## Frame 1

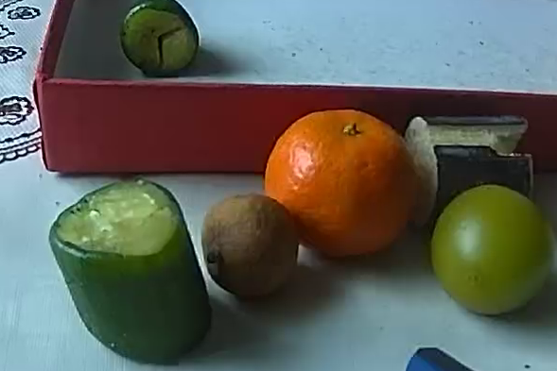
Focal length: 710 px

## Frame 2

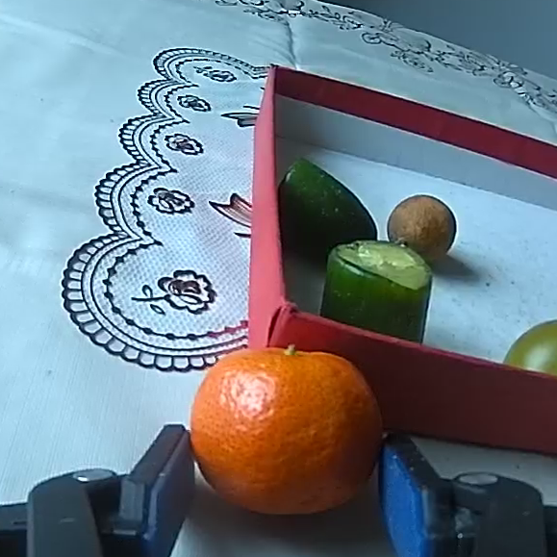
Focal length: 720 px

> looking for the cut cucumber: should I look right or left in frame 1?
left
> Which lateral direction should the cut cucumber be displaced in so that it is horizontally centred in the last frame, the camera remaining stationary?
left
